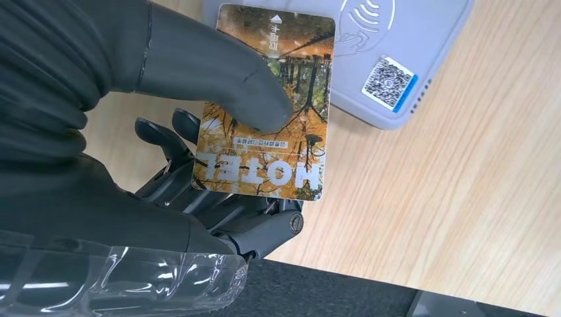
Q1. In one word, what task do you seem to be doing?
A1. Scanning

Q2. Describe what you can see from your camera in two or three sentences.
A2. A black robotic hand holds a hotel card printed with an autumn tree scene above a light wood surface. Behind the card is a grey device with a contactless-style symbol and a QR code sticker. A dark floor shows past the edge of the wood surface.

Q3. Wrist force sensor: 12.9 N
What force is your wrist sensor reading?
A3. My wrist force sensor reads 12.9 N.

Q4. what depth is the card at x=284, y=146 at
Measure in centimetres.
A4. 12.3 cm

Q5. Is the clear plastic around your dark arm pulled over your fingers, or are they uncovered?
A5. Fingers uncovered

